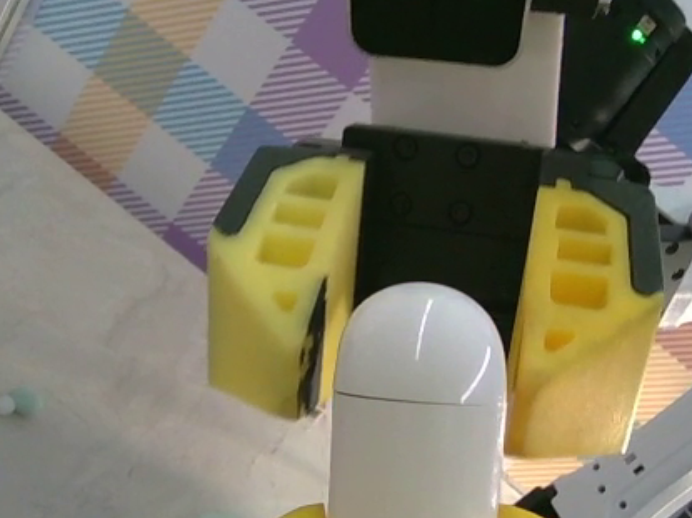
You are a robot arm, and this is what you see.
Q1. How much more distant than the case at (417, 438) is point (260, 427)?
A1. 513 mm

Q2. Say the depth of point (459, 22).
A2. 156 mm

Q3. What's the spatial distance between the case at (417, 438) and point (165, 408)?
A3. 493 mm

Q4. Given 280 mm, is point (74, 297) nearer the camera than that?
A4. no

